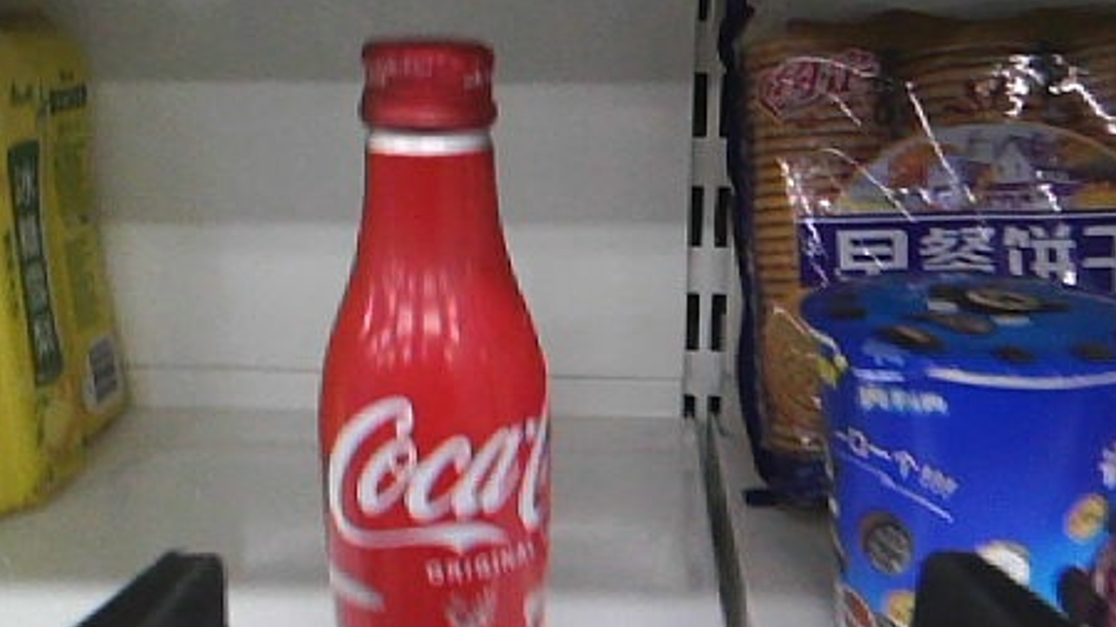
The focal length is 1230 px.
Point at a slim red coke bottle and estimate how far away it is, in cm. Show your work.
Position in the image: (432, 400)
Endpoints: (323, 458), (546, 458)
Size in the image = 546 - 323 = 223 px
True size: about 4.8 cm
Distance from the camera = focal length * true size / size in the image = 1230 * 4.8 / 223 = 26.5 cm
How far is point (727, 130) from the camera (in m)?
0.488
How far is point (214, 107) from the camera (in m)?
0.541
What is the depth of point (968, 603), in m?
0.104
